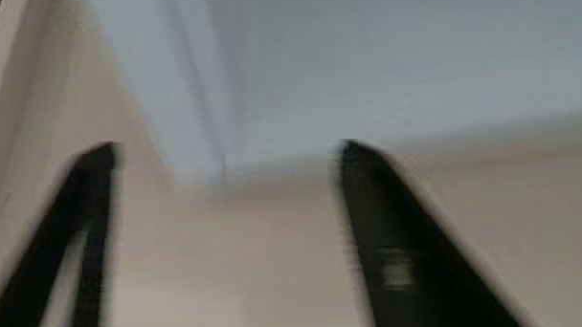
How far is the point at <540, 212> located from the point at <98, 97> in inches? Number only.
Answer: 8.5
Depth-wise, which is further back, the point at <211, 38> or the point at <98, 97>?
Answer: point at <98, 97>
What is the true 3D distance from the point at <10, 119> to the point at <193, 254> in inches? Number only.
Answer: 4.8
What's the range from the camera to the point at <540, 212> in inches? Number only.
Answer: 11.1
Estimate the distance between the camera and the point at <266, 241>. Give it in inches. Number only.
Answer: 11.1
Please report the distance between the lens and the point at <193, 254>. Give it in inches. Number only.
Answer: 11.1
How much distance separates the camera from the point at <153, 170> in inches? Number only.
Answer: 11.8
